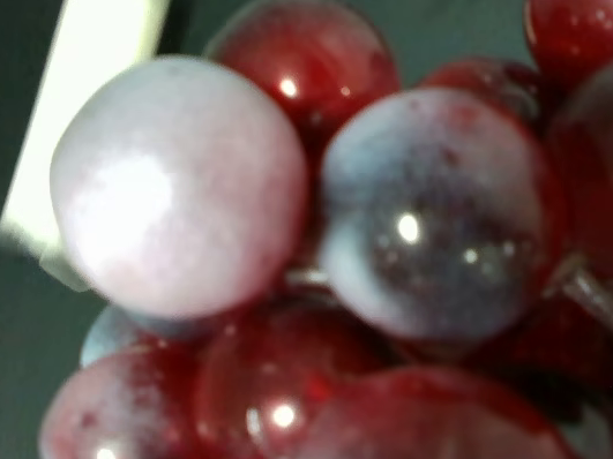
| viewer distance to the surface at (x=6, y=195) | 0.370 metres |
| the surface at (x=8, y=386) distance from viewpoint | 0.360 metres |
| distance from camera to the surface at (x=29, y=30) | 0.388 metres |
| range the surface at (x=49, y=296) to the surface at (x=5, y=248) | 0.034 metres |
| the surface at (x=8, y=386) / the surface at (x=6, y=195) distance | 0.099 metres |
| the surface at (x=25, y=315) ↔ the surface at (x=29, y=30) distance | 0.156 metres |
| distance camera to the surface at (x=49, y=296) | 0.367 metres |
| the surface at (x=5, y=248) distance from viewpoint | 0.368 metres |
